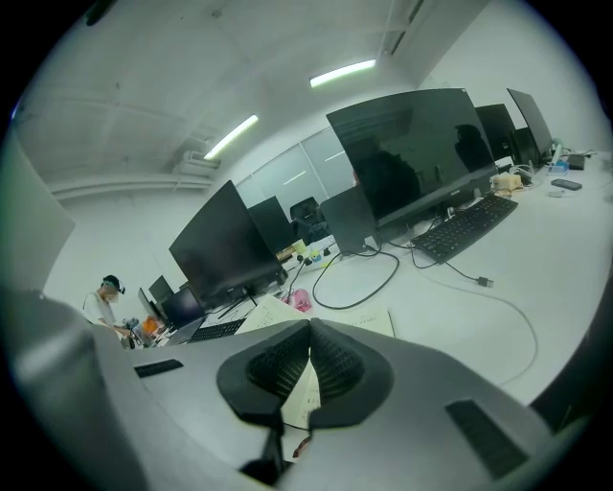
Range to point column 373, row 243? about 54.5 cm
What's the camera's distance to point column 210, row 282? about 64.7 cm
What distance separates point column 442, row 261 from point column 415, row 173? about 26.5 cm
